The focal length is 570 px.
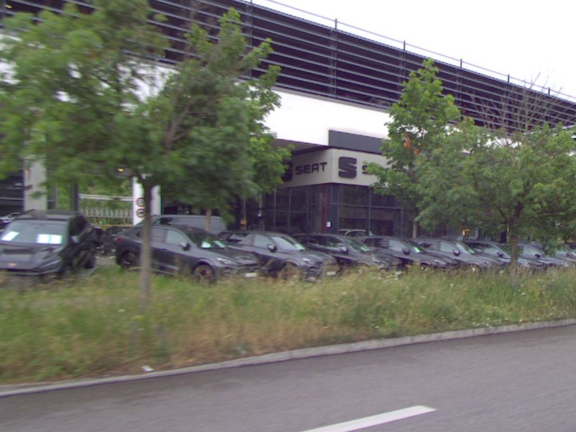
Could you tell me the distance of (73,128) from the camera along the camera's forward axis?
27.4 feet

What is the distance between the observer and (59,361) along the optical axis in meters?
7.66

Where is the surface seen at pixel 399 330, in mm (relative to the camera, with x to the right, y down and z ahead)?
(1961, 1932, 9825)

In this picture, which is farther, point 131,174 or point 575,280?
point 575,280

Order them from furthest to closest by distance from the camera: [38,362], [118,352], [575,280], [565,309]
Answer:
[575,280] > [565,309] > [118,352] > [38,362]

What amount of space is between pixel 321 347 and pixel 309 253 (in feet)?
29.1

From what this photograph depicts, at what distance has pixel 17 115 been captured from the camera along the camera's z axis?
8.11 meters

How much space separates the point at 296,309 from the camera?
9508 mm

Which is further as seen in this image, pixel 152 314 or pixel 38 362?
pixel 152 314

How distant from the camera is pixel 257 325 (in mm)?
9158

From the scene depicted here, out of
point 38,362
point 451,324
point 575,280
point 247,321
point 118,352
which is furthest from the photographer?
point 575,280

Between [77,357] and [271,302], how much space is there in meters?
3.09

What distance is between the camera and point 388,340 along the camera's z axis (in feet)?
31.4

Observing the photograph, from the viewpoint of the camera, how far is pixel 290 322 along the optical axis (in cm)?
939

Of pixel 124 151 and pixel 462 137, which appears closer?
pixel 124 151

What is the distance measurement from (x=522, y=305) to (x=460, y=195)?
2924 millimetres

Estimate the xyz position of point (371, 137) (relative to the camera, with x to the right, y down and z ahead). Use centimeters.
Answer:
(498, -445, 3380)

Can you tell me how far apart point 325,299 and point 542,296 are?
6428 mm

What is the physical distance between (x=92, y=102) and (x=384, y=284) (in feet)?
18.2

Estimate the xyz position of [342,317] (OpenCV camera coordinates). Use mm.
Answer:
(932, 1655, 9612)

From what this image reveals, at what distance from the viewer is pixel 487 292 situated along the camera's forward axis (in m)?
13.2

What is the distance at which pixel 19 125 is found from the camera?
8332 millimetres

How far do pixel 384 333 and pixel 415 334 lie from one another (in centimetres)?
66
